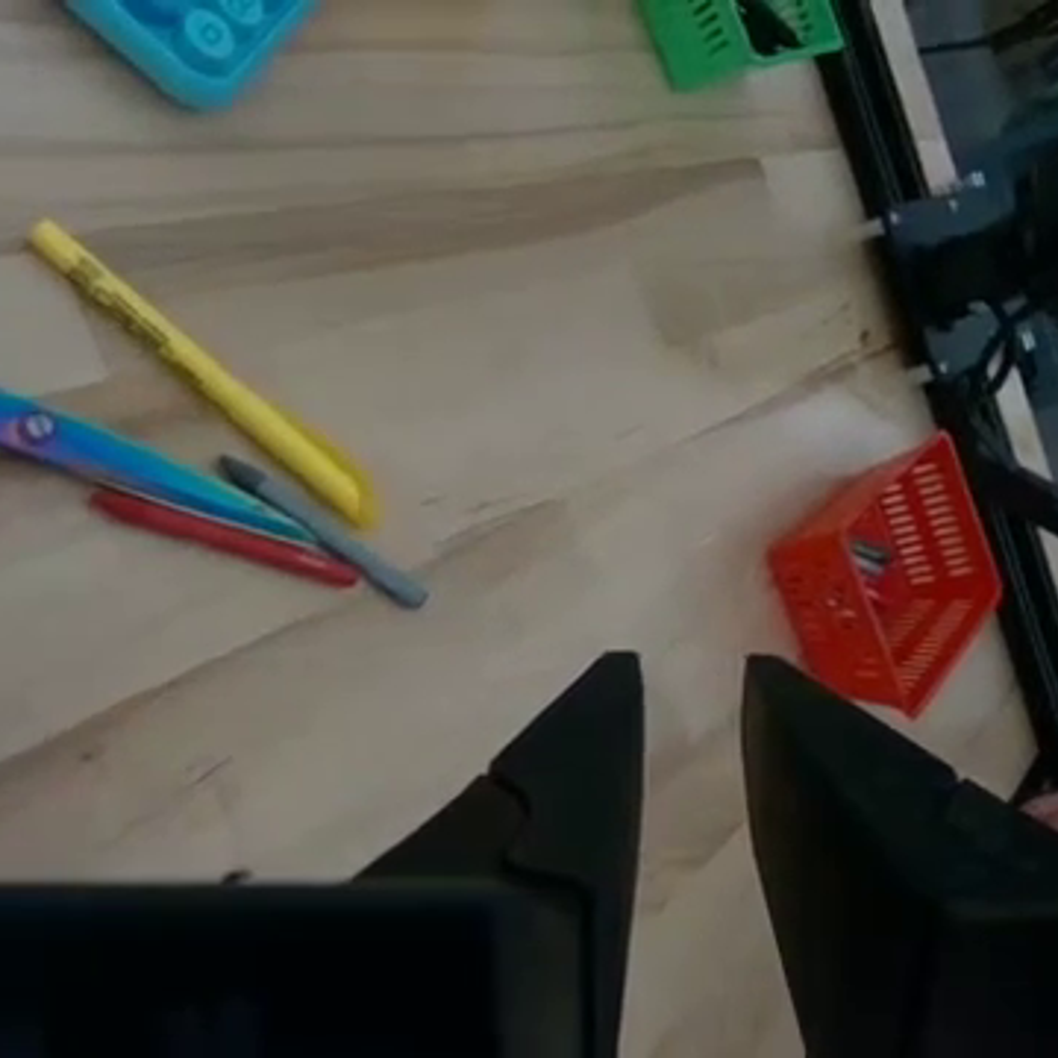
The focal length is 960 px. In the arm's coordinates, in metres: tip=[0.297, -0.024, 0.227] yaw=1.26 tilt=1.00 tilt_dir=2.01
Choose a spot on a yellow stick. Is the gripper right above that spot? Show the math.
Yellow stick: at (198, 371)
Going straight down, the gripper lands at: (21, 757)
Offset right in the picture ≈ 0.031 m
Offset up in the picture ≈ 0.122 m
Picture right, in the arm's axes = (cos(yaw), sin(yaw)) = (cos(1.26), sin(1.26)) = (0.306, 0.952)
Picture up, in the arm's axes = (-sin(yaw), cos(yaw)) = (-0.952, 0.306)
Move = offset right · picture right + offset up · picture up = 0.031 · (0.306, 0.952) + 0.122 · (-0.952, 0.306) = (-0.107, 0.067) m
Goal = tip + move = (0.297, -0.024) + (-0.107, 0.067) = (0.190, 0.043) m
Length of the move = √((-0.107)² + 0.067²) = 0.126 m
Lined up (within 0.02 m)? 0.126 ≥ 0.02, so no
